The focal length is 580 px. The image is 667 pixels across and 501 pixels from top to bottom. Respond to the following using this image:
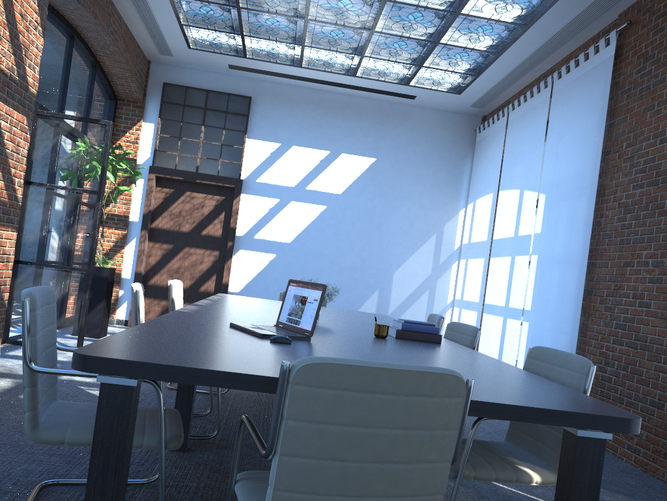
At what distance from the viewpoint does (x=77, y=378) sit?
4.90m

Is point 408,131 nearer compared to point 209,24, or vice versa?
point 209,24

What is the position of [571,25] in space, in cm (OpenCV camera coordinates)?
(242, -252, 586)

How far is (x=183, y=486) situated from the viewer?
2869mm

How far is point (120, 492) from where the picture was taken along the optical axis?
178 cm

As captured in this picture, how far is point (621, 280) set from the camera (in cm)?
493

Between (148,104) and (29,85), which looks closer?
(29,85)

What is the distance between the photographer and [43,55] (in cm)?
617

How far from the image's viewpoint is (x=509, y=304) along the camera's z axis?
6.98 m

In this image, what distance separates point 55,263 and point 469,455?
503 centimetres

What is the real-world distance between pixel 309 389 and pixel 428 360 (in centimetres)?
129

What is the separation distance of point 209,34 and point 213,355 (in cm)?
650

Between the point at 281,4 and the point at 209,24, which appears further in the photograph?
the point at 209,24

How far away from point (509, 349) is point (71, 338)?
4.91 meters

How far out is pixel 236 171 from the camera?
8.81m

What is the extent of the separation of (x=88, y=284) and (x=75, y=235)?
0.54m

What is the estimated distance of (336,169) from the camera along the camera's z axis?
9.00m

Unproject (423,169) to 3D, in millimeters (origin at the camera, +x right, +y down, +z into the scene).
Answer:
(1419, -1650, 9143)

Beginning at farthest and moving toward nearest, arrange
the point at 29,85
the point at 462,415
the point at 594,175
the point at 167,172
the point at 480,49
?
the point at 167,172
the point at 480,49
the point at 594,175
the point at 29,85
the point at 462,415

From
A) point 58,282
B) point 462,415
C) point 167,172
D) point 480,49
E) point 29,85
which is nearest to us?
point 462,415

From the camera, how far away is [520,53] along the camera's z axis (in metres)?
6.69

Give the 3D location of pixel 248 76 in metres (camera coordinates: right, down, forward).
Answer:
(-1.30, -3.00, 8.80)

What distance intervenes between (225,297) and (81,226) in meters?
1.87
